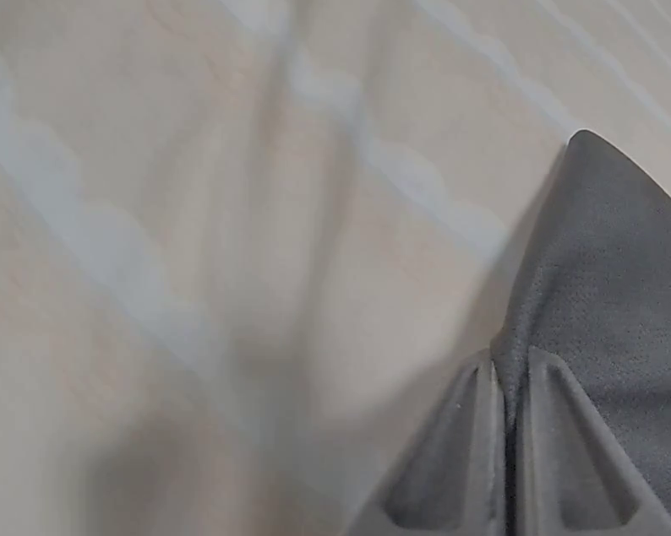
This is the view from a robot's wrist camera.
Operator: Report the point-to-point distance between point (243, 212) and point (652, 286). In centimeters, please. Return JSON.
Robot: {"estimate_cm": 13.5}
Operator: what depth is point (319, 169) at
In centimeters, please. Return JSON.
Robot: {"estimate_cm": 11.9}
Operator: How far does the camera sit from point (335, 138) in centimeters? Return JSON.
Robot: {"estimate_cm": 12.4}
